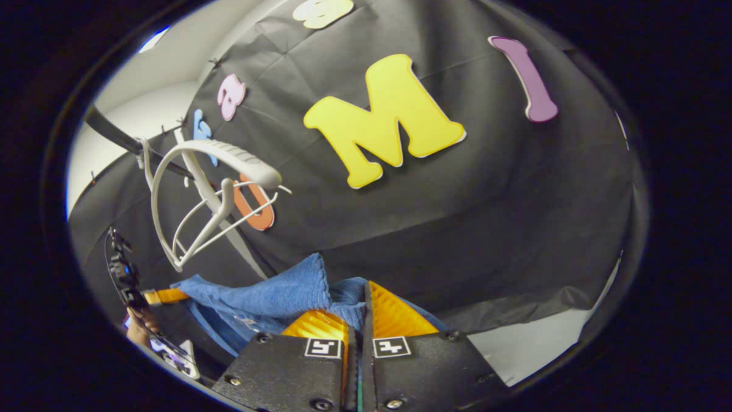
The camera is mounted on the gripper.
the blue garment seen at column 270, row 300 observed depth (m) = 0.11
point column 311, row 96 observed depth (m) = 0.44
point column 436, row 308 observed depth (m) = 0.67
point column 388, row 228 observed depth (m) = 0.55
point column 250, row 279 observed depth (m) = 0.81
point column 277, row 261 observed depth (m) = 0.85
